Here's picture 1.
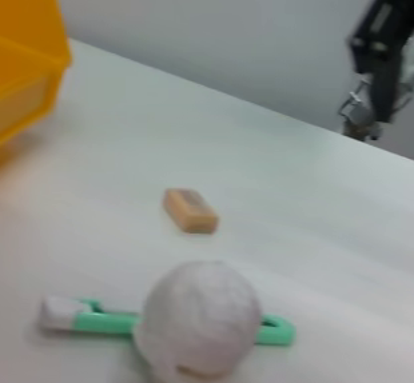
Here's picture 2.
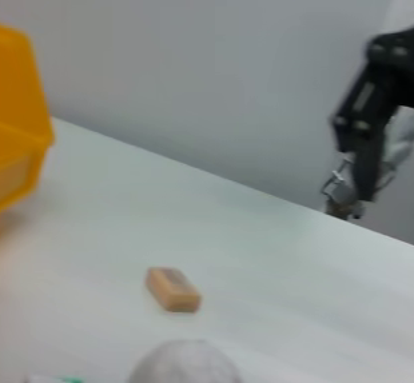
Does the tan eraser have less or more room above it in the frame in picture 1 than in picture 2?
less
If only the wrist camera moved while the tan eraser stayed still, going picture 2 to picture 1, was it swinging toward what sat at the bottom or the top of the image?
the bottom
